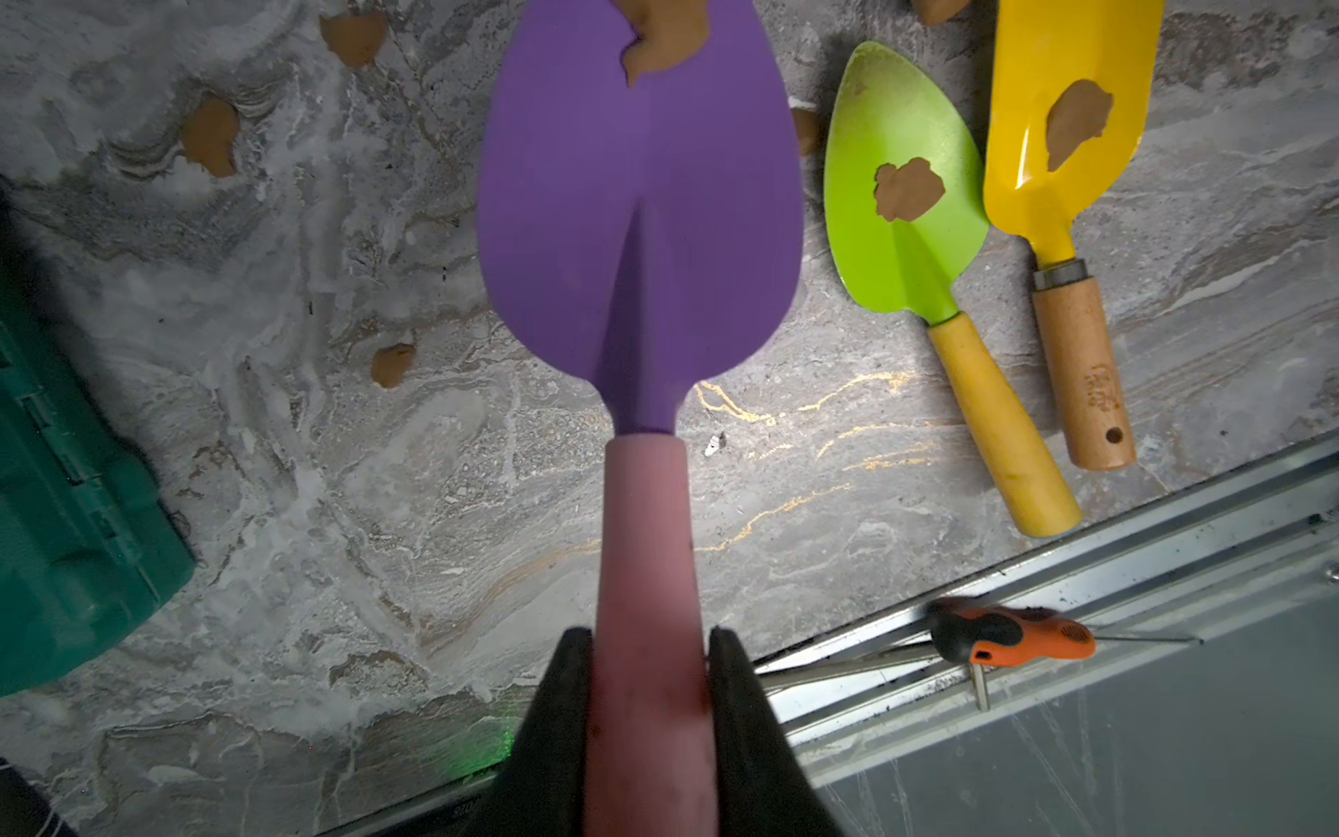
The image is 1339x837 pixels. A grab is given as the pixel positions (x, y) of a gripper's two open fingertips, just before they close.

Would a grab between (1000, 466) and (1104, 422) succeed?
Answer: No

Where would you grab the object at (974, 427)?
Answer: [[930, 412], [1011, 367]]

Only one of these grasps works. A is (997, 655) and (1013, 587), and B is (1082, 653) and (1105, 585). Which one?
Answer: A

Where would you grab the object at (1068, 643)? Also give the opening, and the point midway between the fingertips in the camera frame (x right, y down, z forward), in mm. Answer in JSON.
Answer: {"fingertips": [[975, 672], [996, 565]], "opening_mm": 64, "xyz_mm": [178, 115, 256]}

